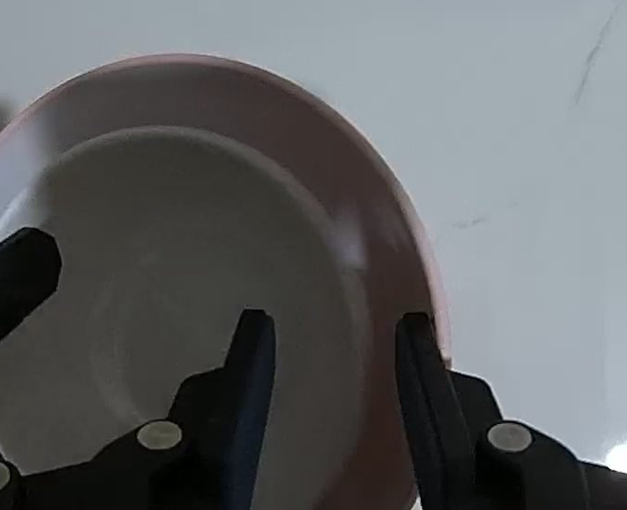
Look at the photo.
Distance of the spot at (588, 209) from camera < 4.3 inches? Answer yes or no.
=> no
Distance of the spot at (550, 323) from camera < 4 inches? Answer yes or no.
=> no
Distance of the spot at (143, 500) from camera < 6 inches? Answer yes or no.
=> yes
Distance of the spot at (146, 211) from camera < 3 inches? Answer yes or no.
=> no
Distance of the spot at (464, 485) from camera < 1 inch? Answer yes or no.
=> no
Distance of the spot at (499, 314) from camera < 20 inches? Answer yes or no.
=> yes
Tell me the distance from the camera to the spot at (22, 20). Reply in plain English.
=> I'd estimate 10.2 inches.
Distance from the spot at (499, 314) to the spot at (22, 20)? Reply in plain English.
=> Estimated: 10.7 inches.
